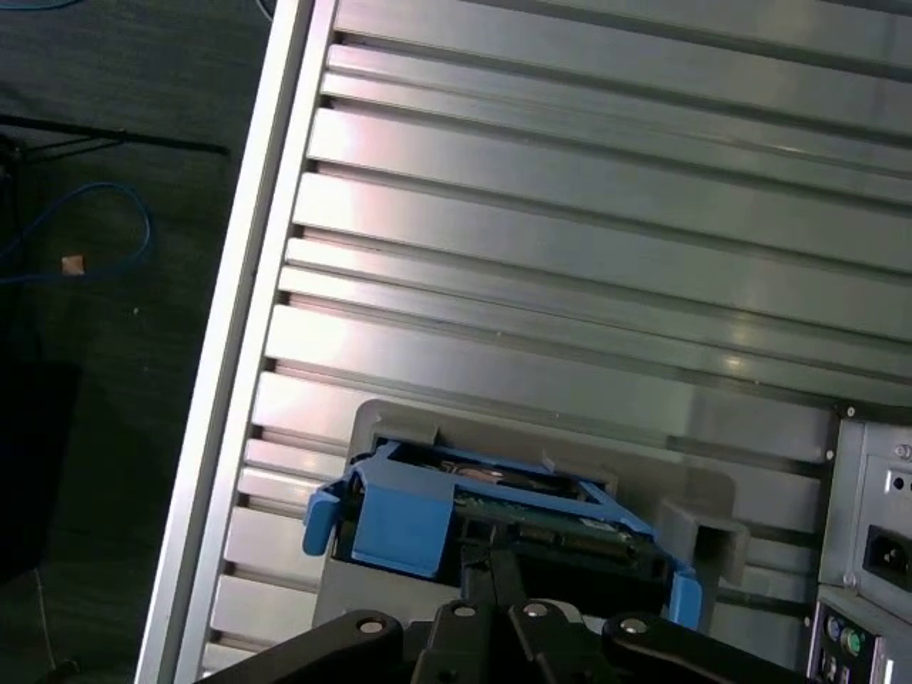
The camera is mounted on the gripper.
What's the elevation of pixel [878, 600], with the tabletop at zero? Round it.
3cm.
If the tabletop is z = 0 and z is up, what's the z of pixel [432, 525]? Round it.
16cm.
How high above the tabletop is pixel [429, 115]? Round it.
0cm.
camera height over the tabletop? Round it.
33cm.
